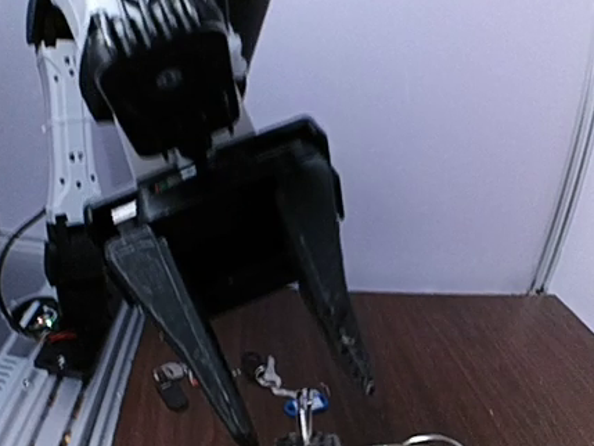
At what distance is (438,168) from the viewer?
28.87 inches

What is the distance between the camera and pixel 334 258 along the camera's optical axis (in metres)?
0.150

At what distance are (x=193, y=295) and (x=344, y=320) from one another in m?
0.048

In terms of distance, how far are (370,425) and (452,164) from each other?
1.472ft

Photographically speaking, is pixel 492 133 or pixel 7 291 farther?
pixel 492 133

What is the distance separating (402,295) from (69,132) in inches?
21.01

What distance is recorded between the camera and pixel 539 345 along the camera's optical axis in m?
0.627

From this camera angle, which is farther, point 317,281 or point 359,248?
point 359,248

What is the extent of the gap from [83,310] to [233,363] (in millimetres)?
185

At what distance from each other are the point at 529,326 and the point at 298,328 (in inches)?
14.74

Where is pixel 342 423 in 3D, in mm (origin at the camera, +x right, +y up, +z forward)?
(47, -209, 460)

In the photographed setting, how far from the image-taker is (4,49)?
583mm

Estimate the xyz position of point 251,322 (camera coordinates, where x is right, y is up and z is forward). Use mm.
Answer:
(-60, -131, 610)

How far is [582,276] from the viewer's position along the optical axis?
727 mm

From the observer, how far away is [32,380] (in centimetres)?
42.7

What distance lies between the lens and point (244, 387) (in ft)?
1.613

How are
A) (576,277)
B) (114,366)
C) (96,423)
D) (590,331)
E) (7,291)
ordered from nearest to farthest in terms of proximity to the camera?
(96,423), (114,366), (7,291), (590,331), (576,277)

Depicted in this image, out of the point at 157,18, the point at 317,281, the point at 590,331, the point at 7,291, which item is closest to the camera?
the point at 157,18

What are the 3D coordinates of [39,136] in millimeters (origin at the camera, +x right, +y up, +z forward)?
(-397, 129, 642)

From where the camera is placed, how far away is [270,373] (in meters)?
0.518

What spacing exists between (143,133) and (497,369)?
1.899 ft

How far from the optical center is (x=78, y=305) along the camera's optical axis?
497mm

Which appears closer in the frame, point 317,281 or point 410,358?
point 317,281
